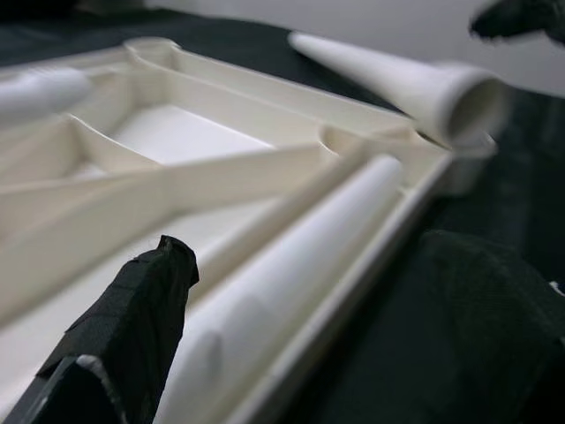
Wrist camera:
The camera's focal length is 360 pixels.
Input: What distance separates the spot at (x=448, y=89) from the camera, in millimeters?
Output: The camera is 228 mm from the spot at (x=448, y=89).
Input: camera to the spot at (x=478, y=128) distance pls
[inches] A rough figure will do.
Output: Looks like 9 in.
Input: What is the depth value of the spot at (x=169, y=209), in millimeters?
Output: I'd say 203 mm.
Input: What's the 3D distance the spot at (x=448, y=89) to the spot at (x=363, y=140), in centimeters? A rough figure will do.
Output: About 6 cm apart.
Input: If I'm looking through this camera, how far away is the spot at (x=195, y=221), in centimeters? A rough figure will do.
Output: The depth is 21 cm.
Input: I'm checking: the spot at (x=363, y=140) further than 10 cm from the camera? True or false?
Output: true
